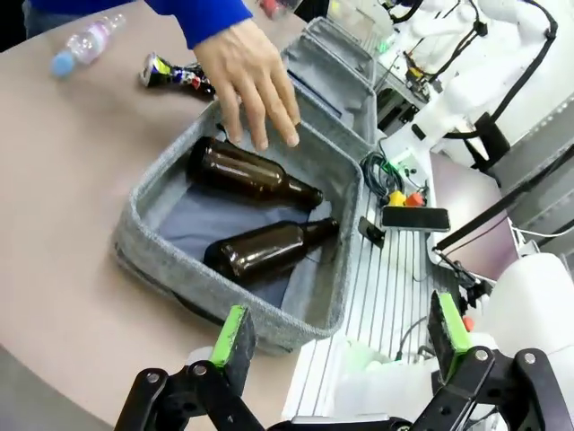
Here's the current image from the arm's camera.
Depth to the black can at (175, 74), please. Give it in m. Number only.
0.429
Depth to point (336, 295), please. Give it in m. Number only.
0.327
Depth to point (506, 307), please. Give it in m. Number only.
0.314
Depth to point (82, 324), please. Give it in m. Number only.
0.244
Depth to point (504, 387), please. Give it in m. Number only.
0.080
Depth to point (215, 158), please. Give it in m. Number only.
0.362
